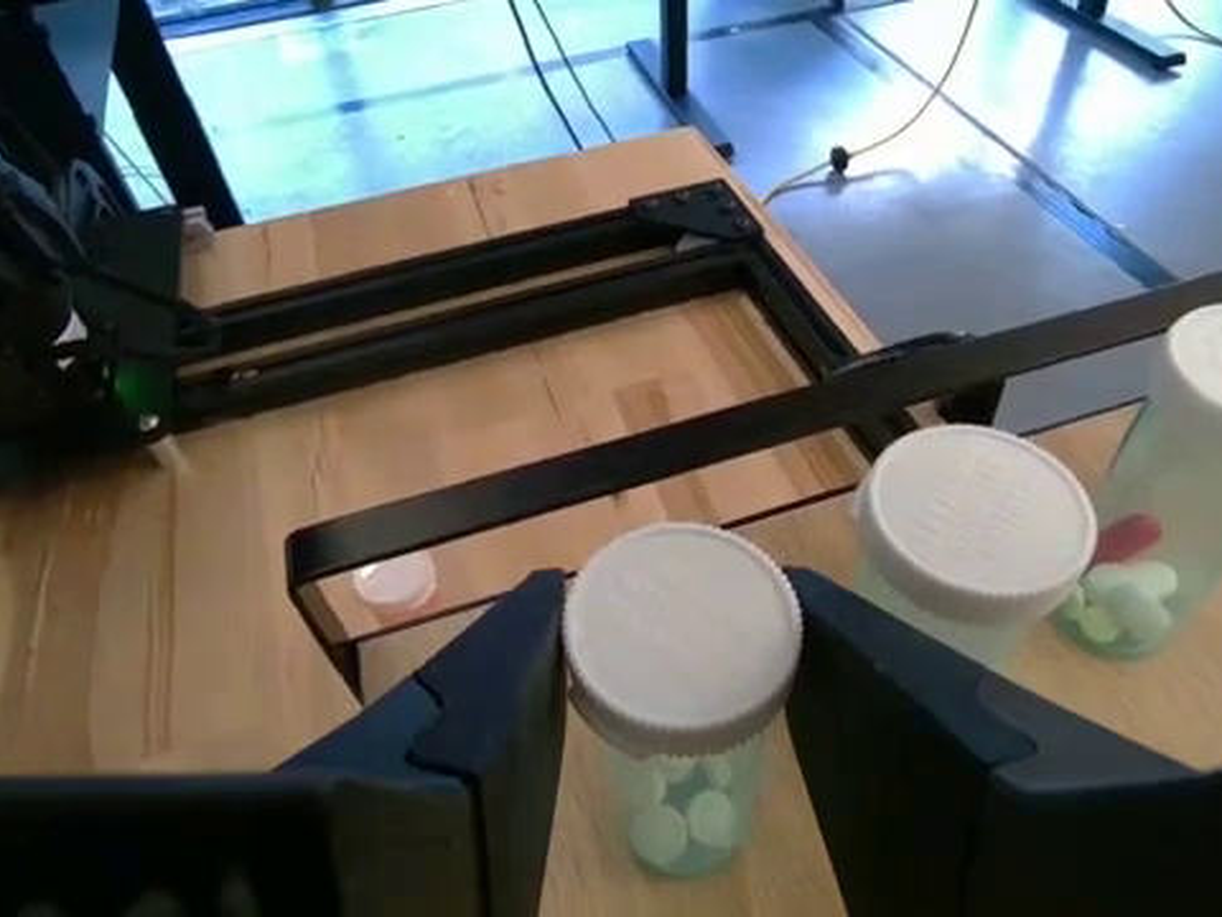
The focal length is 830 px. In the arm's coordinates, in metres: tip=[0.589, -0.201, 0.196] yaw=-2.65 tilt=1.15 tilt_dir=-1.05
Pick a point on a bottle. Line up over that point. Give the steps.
Bottle: at (976, 520)
Spot straight below the gripper: (685, 599)
Error right in the picture ≈ 0.034 m
Error up in the picture ≈ -0.001 m
Picture right, in the arm's axes = (cos(yaw), sin(yaw)) = (cos(-2.65), sin(-2.65)) = (-0.882, -0.472)
Picture up, in the arm's axes = (-sin(yaw), cos(yaw)) = (0.472, -0.882)
Move = error right × picture right + error up × picture up = 0.034 × (-0.882, -0.472) + (-0.001) × (0.472, -0.882) = (-0.030, -0.015) m
Target = tip + move = (0.589, -0.201) + (-0.030, -0.015) = (0.559, -0.216) m
Distance to move = √((-0.030)² + (-0.015)²) = 0.034 m
Lined up before moving (within 0.02 m)? 0.034 ≥ 0.02, so no
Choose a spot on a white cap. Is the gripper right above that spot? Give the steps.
White cap: at (681, 607)
Spot straight below the gripper: (685, 599)
Error right in the picture ≈ -0.002 m
Error up in the picture ≈ -0.009 m
Picture right, in the arm's axes = (cos(yaw), sin(yaw)) = (cos(-2.65), sin(-2.65)) = (-0.882, -0.472)
Picture up, in the arm's axes = (-sin(yaw), cos(yaw)) = (0.472, -0.882)
Move = error right × picture right + error up × picture up = -0.002 × (-0.882, -0.472) + (-0.009) × (0.472, -0.882) = (-0.002, 0.009) m
Target = tip + move = (0.589, -0.201) + (-0.002, 0.009) = (0.587, -0.192) m
Distance to move = √((-0.002)² + 0.009²) = 0.009 m
Lined up (within 0.02 m)? 0.009 < 0.02, so yes
